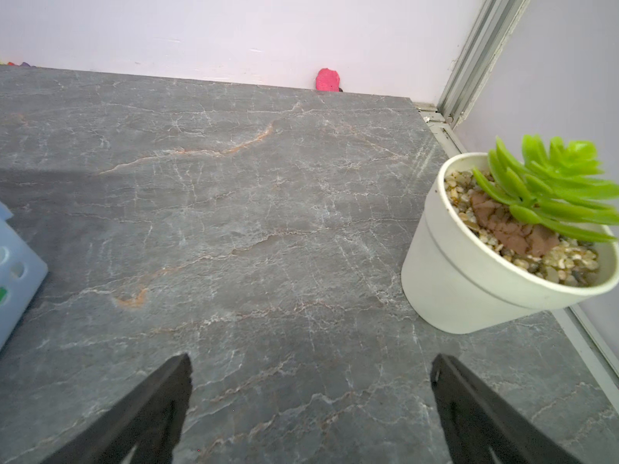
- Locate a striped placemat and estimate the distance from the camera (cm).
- I don't see a striped placemat.
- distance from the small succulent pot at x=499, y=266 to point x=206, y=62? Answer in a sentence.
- The distance is about 39 cm.
